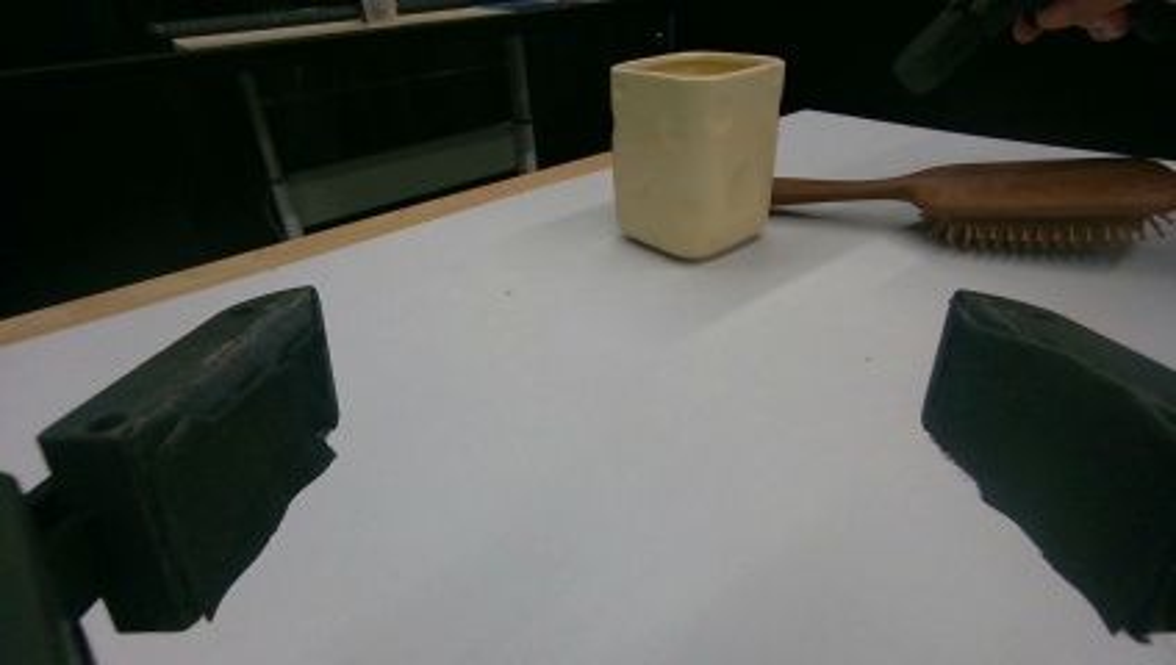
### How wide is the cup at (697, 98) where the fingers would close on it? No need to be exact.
4 in

